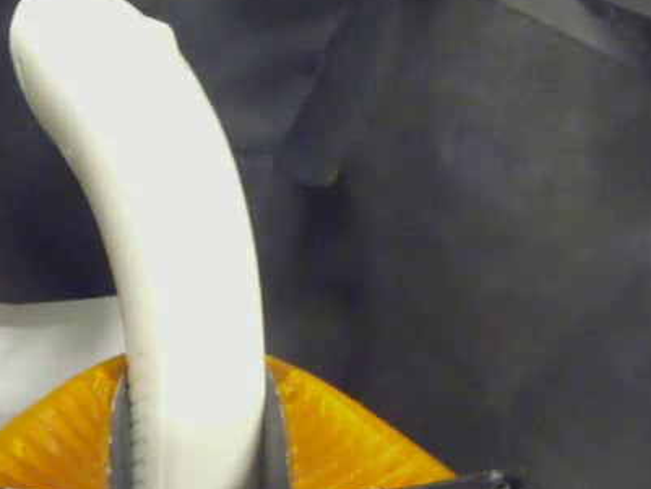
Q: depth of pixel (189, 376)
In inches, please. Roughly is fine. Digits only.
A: 4
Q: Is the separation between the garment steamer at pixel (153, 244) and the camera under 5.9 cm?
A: No
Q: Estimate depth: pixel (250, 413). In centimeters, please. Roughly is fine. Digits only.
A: 11
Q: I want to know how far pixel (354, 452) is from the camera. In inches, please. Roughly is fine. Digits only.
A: 4
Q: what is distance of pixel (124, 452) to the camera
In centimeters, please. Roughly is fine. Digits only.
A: 10
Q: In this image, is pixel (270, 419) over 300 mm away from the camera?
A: No
